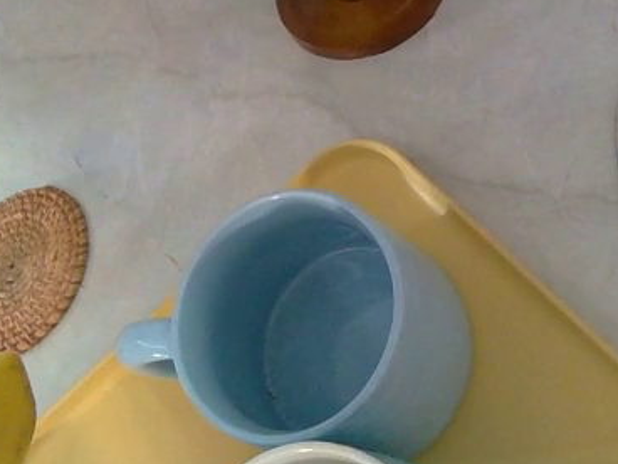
Best lateral move for the gripper to line up with the yellow tray located at <571, 404>: right.
The correct sideways move for the gripper to line up with the woven coaster located at <14, 269> is to the left.
Relative to the gripper, the light blue cup is on the left.
The yellow tray located at <571, 404> is the target; the vertical direction the light blue cup needs to travel in the image is down.
The way the woven coaster located at <14, 269> must go, vertically in the frame, to land at the yellow tray located at <571, 404> is down.
